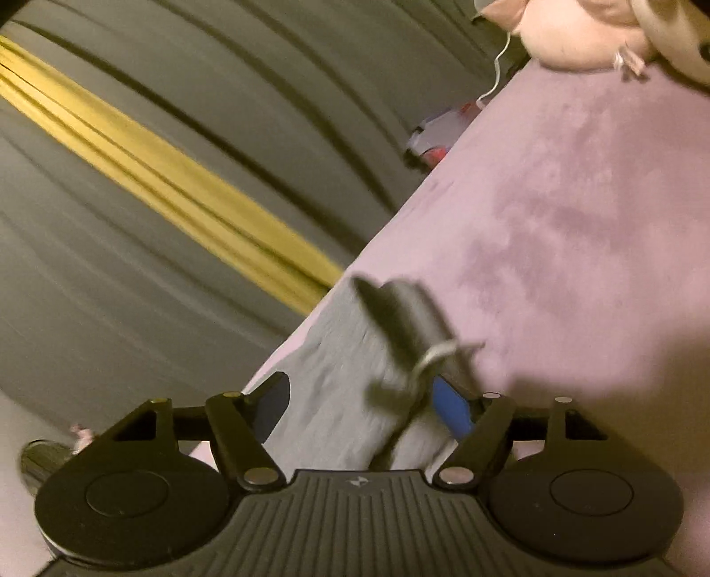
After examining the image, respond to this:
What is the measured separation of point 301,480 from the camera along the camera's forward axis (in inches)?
2.19

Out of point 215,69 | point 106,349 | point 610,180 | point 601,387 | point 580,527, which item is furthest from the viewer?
point 106,349

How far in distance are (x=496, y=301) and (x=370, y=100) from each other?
993 mm

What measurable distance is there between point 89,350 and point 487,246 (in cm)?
151.8

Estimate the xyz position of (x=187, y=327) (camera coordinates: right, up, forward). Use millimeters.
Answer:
(-684, -105, 1146)

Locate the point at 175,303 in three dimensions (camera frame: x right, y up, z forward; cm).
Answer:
(-70.5, -1.2, 109.4)

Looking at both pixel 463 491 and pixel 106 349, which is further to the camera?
pixel 106 349

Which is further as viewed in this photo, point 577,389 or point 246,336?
point 246,336

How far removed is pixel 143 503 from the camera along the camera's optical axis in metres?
0.040

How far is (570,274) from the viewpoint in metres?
0.200

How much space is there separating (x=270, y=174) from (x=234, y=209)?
168 mm

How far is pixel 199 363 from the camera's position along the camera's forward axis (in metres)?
1.225

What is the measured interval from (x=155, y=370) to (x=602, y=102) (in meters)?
1.560

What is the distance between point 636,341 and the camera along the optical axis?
0.142 metres

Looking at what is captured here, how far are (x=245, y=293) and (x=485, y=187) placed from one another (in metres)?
1.007

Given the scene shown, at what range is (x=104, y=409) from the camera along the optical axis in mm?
1168

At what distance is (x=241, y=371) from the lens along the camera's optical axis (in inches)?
51.12

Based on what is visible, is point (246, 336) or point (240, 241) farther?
point (246, 336)

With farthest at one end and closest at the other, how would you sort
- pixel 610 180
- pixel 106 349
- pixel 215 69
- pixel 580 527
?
pixel 106 349, pixel 215 69, pixel 610 180, pixel 580 527

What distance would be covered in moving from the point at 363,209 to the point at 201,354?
0.856m

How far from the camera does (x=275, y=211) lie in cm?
103.8

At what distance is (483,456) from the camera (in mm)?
62

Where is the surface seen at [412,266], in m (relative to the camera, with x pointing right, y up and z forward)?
(0.054, 0.038, 0.356)
